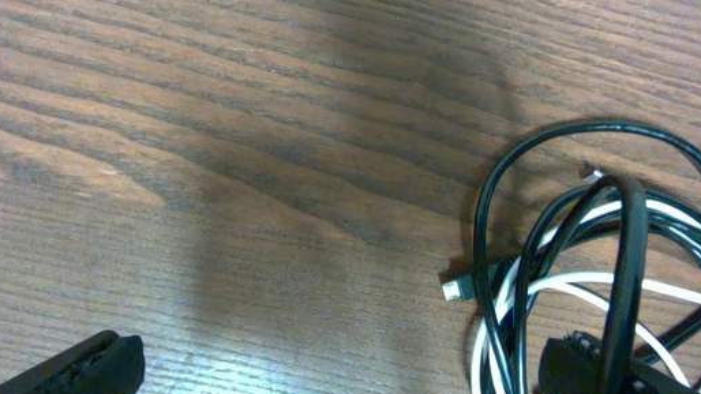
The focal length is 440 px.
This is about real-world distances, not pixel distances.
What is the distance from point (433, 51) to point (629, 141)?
3.71 inches

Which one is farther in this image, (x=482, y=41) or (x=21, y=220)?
(x=482, y=41)

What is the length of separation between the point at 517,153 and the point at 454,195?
0.032m

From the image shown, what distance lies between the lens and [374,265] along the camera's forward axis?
17.5 centimetres

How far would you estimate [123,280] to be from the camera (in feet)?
0.539

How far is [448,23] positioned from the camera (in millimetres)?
192

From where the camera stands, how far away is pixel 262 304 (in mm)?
168

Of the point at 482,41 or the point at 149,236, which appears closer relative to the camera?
the point at 149,236

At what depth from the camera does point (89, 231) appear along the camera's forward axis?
0.166m

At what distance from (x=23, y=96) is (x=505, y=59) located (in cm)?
19.7

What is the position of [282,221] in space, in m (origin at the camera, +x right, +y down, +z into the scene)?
(-0.027, 0.010, 0.173)

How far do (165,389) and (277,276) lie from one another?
0.189ft

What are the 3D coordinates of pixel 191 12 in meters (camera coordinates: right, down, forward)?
(-0.065, -0.076, 0.182)

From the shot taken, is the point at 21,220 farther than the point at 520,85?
No

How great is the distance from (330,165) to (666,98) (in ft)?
0.502

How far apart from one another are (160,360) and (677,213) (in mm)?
214

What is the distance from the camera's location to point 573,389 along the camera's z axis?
3.49 inches

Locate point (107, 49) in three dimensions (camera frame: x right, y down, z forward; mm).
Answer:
(-98, -59, 176)

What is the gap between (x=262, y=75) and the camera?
18.1 centimetres

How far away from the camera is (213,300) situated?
0.547 ft

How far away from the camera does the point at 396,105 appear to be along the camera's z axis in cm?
18.5
